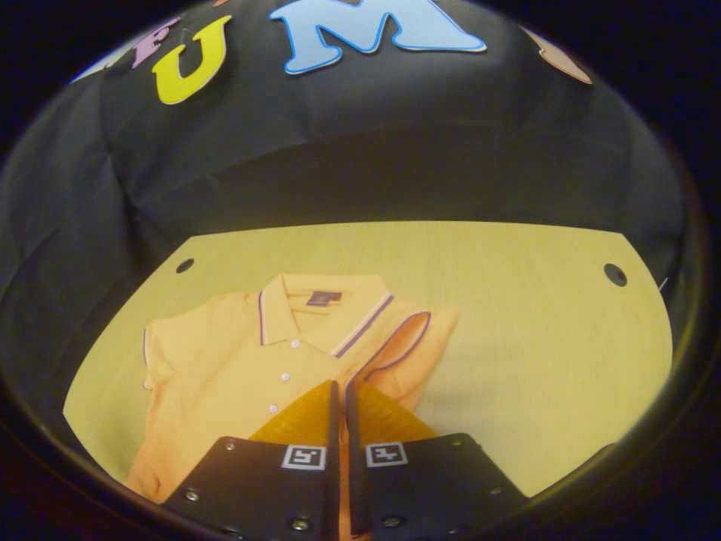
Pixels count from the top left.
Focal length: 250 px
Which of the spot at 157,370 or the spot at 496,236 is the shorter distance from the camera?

The spot at 157,370

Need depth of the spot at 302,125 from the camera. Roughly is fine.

35 cm

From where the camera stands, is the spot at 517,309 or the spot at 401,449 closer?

The spot at 401,449

